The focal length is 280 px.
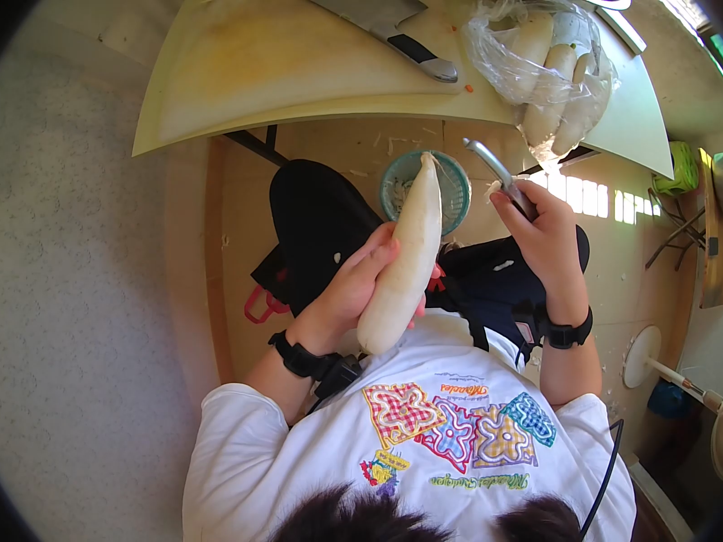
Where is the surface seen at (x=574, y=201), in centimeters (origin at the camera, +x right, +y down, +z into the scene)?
(94.3, -30.8, 93.2)

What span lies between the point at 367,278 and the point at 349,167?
33.34 inches

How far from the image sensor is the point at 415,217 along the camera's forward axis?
0.266 metres

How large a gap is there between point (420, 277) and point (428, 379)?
11.6 centimetres

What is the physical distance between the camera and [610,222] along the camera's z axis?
36.71 inches

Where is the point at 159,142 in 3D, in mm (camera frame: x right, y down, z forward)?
(-314, -199, 310)

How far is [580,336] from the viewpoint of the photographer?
23.5cm

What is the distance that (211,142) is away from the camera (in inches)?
36.86

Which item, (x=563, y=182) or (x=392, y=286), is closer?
(x=392, y=286)

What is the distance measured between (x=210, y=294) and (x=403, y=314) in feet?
3.267

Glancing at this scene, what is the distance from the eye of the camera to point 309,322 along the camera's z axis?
0.305m

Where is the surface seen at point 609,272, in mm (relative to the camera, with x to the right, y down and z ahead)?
(1254, 8, 977)

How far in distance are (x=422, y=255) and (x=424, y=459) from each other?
0.187 m

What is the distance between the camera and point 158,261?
2.398 feet

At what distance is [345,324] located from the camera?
0.309 metres

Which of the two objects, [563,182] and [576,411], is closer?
[576,411]

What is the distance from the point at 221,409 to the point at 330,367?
5.55 inches

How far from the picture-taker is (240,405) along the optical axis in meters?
0.251

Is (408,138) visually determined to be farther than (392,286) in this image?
Yes

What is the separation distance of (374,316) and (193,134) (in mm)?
351

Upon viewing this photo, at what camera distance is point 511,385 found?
27.5 cm
